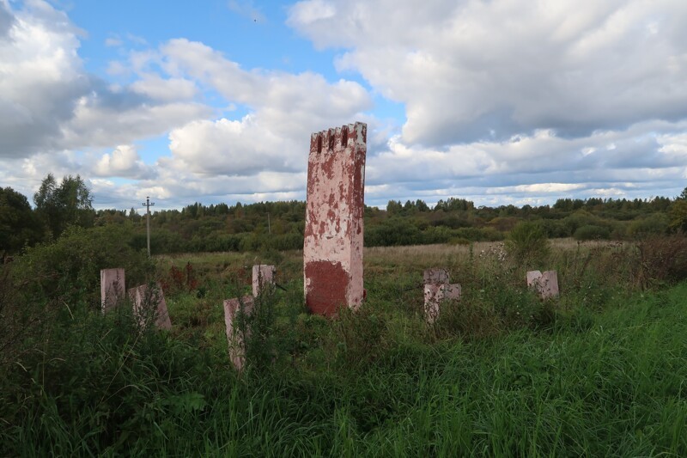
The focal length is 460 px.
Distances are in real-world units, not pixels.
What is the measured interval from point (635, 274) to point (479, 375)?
272 inches

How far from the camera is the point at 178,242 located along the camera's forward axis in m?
49.8

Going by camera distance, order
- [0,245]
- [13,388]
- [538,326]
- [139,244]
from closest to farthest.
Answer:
[13,388]
[538,326]
[0,245]
[139,244]

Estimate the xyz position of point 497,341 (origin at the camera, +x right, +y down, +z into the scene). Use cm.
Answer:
(160, 117, 481)

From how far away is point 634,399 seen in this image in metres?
3.56

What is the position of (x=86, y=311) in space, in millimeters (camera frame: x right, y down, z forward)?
(-2165, 694, 3891)

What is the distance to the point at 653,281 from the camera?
8867 mm

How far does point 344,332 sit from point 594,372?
89.0 inches

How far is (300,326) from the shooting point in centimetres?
633

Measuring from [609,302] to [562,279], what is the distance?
4.75 feet

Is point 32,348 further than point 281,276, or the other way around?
point 281,276

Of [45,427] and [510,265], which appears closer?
[45,427]

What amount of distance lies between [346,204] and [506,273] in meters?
2.69

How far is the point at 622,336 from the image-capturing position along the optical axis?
498 centimetres

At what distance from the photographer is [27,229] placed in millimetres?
26844

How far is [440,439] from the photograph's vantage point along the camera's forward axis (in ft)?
9.36

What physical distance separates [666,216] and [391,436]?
139ft

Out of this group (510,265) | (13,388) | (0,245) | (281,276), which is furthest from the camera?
(0,245)

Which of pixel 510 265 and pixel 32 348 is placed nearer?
pixel 32 348

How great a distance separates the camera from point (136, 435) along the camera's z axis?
2.96 meters

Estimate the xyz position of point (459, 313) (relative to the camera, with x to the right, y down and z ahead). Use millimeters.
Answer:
(1309, 954, 5238)

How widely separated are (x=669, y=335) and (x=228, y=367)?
4.72 meters

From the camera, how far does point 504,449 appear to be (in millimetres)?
2756
